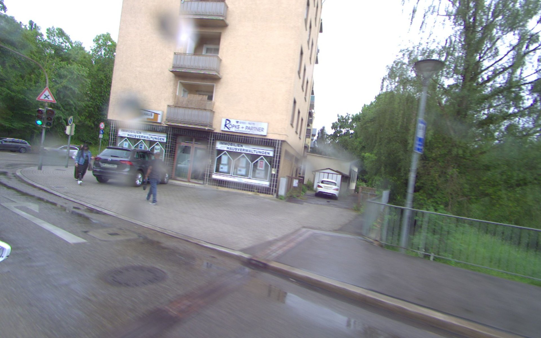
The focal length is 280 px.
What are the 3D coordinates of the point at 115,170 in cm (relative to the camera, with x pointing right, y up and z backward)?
(-647, 26, -1150)

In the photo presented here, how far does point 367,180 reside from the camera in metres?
46.8

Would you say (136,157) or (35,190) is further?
(136,157)

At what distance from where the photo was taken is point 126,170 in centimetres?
1153

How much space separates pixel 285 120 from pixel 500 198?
43.1ft

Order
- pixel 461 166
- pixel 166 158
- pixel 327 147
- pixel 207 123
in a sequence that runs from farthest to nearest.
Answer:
pixel 327 147, pixel 461 166, pixel 166 158, pixel 207 123

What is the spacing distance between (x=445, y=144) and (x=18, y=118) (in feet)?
180

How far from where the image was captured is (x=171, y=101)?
634 inches

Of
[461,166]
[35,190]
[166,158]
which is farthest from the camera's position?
[461,166]

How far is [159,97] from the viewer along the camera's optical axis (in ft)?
53.4

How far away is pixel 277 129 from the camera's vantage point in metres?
14.9

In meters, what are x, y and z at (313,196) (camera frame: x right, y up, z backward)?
(3.25, -1.46, -21.69)

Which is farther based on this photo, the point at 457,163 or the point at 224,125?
the point at 457,163

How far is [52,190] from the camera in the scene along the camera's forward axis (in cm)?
934

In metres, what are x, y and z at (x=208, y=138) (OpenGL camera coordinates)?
(-3.61, 2.07, -15.73)

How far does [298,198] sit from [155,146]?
36.3ft

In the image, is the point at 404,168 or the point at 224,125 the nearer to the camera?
the point at 224,125

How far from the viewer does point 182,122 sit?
15.4 m

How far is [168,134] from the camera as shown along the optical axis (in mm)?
16191

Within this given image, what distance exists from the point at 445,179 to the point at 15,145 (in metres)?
41.9

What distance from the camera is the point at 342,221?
10515 mm

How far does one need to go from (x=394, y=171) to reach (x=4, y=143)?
41.7m

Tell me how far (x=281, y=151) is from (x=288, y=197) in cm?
290
